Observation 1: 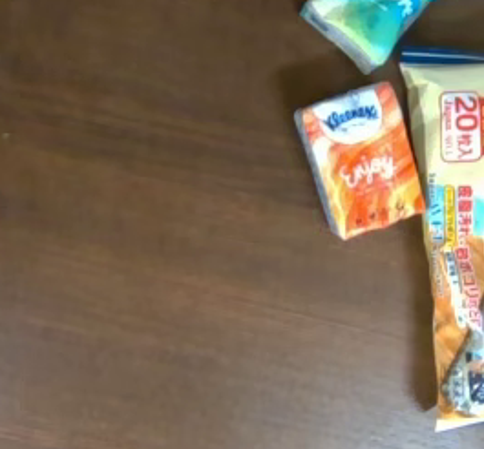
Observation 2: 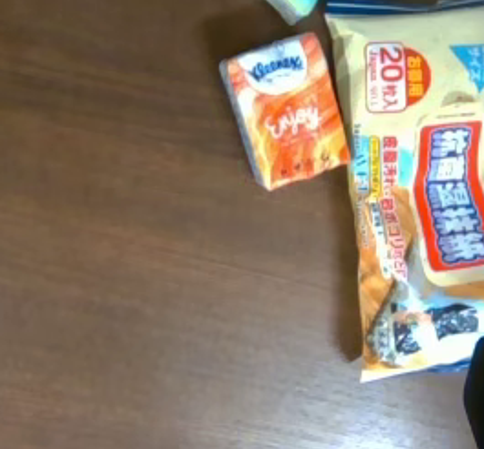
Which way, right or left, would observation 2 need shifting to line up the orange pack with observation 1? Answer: right
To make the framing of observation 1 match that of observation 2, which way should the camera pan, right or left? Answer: right
